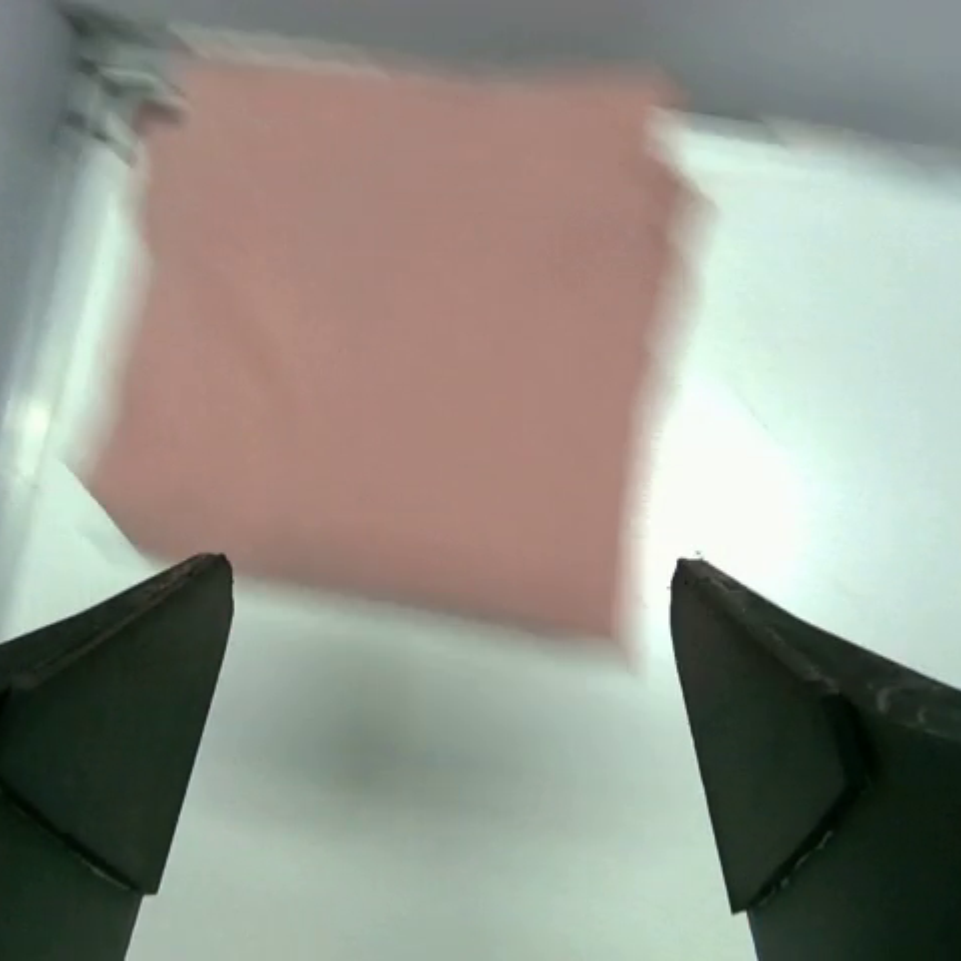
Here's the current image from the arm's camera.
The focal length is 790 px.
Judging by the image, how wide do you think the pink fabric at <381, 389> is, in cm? approximately 23.1 cm
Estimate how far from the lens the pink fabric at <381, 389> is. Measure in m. approximately 0.348 m
